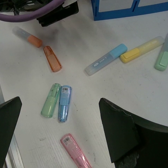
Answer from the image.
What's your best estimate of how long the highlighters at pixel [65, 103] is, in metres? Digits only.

0.08

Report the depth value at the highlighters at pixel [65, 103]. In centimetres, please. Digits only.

31

